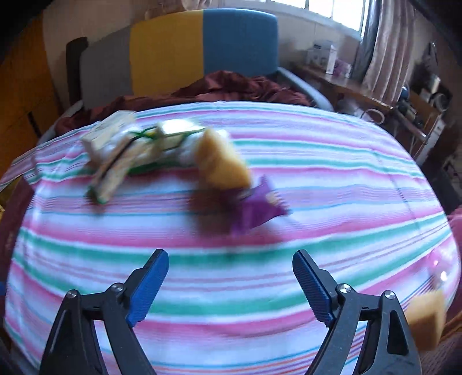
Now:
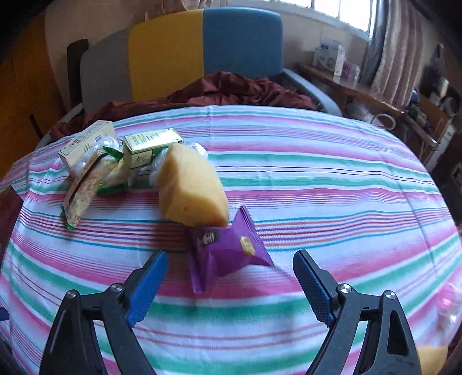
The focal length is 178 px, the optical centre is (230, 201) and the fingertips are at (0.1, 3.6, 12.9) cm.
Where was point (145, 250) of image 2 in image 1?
[185, 214]
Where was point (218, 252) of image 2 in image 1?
[253, 203]
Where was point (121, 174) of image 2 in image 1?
[151, 155]
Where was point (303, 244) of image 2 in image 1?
[308, 206]
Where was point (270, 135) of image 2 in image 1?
[274, 127]
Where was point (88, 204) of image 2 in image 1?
[120, 181]
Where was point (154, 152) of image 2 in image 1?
[182, 137]
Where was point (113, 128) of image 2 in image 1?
[135, 118]
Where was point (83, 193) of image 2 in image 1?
[116, 170]
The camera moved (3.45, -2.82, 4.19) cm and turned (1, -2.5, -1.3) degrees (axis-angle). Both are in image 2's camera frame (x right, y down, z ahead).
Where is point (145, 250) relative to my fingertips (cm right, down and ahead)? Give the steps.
In image 1: (185, 214)
Lens distortion: too large to triangulate
Depth ≈ 14.2 cm
Right of the camera ≈ -7.6 cm
Down from the camera ≈ 4.4 cm
Offset = (right, down, depth) - fingertips = (-7.6, 4.4, 14.2) - (0.1, 3.6, 12.9) = (-7.7, 0.8, 1.3) cm
Would closing now pinch that exact spot? no
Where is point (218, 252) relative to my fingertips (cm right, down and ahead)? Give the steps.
In image 1: (253, 203)
Lens distortion: small
Without the rotation = (253, 203) rotated by (-1, 2.5, 1.3) degrees = (261, 207)
Shift in y = 207 - 252 = -45 px
Pixels from centre = 207 - 201 = 6 px
Depth = (focal length * move down - pixels from centre * move ahead) / shift = (178 * (-2.82) - 6 * 4.19) / (-45) = (-501.96 - 25.14) / (-45) = -527.1 / (-45) = 11.7 cm
Right of the camera = (x - centre x) * depth / focal length = (218 - 230) * 11.7 / 178 = -0.8 cm
Down from the camera = (y - centre y) * depth / focal length = (252 - 201) * 11.7 / 178 = 3.4 cm
Offset = (right, down, depth) - fingertips = (-0.8, 3.4, 11.7) - (0.1, 3.6, 12.9) = (-0.9, -0.2, -1.2) cm
Would closing now pinch that exact spot? yes
